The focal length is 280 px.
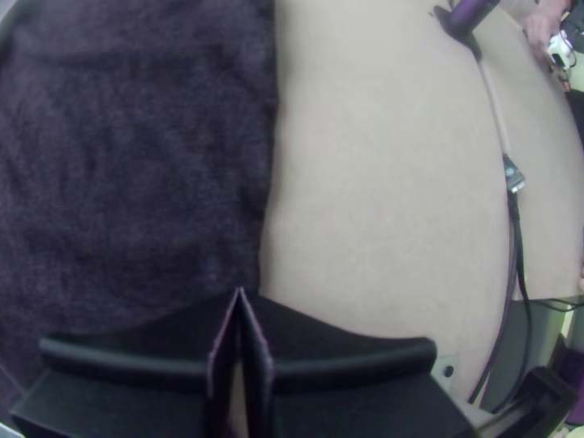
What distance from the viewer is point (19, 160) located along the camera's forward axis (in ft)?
0.33

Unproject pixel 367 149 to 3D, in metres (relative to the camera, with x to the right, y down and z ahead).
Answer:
(0.043, -0.037, 0.147)

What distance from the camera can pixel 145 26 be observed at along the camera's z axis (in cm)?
13.1

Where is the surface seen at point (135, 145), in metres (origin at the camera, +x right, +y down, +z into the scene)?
(-0.076, -0.037, 0.119)

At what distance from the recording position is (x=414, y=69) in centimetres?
17.0

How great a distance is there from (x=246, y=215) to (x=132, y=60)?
4.56 inches

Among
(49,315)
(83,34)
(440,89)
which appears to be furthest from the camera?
(440,89)

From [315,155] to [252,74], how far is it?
0.06m

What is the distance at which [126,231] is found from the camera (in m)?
0.11

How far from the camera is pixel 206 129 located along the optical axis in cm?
12.8

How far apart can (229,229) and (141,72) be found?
10.4 cm

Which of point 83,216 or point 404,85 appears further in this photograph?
point 404,85

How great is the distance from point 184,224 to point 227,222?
0.064 feet

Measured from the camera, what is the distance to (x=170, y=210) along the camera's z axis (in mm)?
118

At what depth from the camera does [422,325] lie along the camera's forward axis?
0.14 meters

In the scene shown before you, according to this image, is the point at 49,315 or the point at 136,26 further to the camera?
the point at 136,26

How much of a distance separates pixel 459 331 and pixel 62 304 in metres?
0.23

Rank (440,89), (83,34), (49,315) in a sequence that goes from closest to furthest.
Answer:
(49,315) → (83,34) → (440,89)

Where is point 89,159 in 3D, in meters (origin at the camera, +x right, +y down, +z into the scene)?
(-0.101, -0.032, 0.113)

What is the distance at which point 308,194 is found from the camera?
0.14 m

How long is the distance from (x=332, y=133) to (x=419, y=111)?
7.1cm

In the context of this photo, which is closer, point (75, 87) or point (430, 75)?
point (75, 87)

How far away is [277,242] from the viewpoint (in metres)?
0.13
